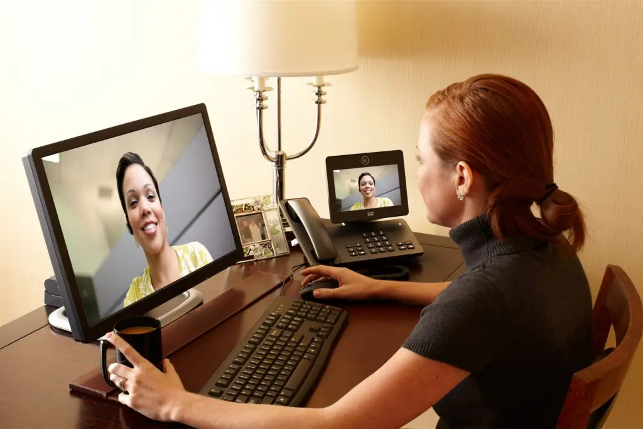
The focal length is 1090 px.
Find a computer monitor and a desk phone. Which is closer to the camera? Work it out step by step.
Computer monitor: pixel (133, 216), depth: about 200.2 cm
Desk phone: pixel (356, 213), depth: about 245.3 cm
Depths: 200.2 < 245.3
Answer: computer monitor
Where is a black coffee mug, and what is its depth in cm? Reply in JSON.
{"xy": [138, 342], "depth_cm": 180.9}
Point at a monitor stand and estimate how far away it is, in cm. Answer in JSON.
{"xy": [158, 312], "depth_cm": 211.9}
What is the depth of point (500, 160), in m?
1.776
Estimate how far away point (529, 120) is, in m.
1.778
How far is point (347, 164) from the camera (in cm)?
243.5
